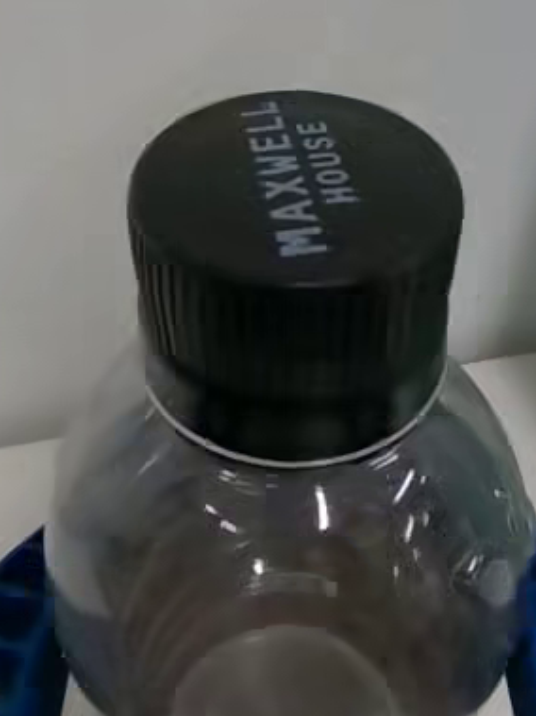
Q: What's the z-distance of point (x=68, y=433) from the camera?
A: 27.7 centimeters.
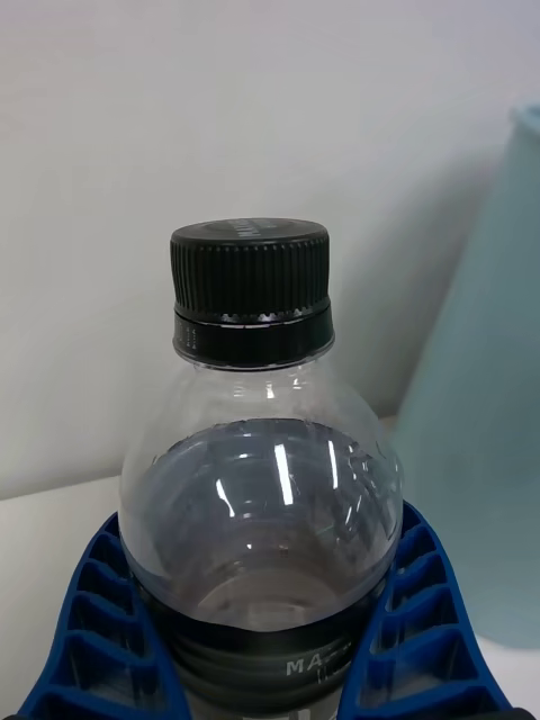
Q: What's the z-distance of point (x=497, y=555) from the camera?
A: 19.3 centimeters.
